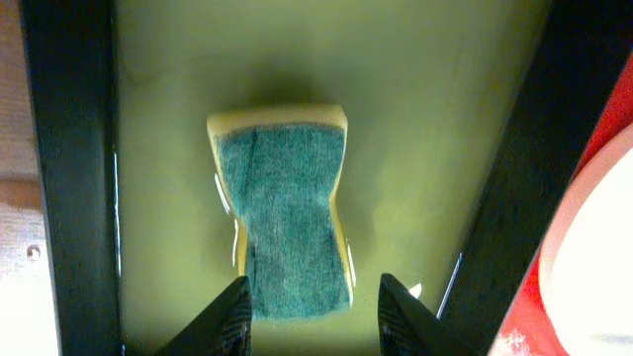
sideways alignment to the sponge	left by 1.3 centimetres
end effector to the sponge axial	3.8 centimetres
